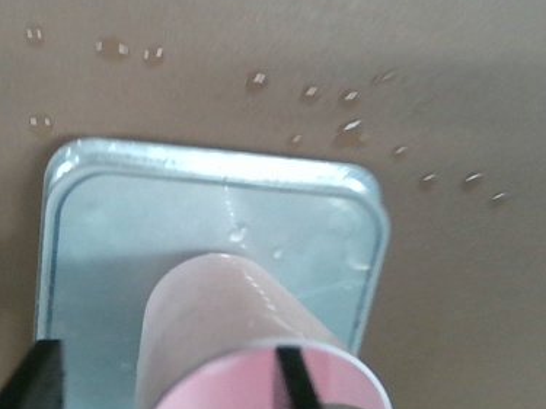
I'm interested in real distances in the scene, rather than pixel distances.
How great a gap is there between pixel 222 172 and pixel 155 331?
6.9 cm

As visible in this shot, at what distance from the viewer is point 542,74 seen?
289 mm

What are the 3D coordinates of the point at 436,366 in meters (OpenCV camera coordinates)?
(0.090, 0.090, 0.334)

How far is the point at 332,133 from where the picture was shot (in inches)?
10.60

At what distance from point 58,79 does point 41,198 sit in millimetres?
54

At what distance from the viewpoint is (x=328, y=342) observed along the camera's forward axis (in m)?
0.16

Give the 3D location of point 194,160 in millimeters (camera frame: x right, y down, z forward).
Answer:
(-32, -18, 228)

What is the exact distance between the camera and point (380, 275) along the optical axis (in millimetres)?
304

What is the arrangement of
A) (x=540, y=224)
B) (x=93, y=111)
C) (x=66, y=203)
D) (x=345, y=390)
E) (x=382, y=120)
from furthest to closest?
(x=540, y=224)
(x=382, y=120)
(x=93, y=111)
(x=66, y=203)
(x=345, y=390)

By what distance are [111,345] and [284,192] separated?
0.10 m

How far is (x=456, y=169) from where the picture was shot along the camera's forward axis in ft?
0.96

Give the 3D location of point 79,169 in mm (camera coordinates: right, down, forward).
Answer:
(-75, -13, 210)

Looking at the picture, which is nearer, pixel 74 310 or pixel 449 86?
pixel 74 310

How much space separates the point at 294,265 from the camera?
0.24m

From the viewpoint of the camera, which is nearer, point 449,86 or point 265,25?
point 265,25

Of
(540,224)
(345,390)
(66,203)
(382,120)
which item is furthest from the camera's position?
(540,224)

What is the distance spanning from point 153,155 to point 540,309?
0.797 ft

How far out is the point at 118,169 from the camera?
21.3 cm

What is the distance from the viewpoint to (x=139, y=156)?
0.22 meters

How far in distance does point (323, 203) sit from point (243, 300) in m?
0.07

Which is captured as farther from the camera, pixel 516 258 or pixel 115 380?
pixel 516 258

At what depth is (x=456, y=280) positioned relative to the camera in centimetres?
31.7

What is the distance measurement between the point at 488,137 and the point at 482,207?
3.7cm
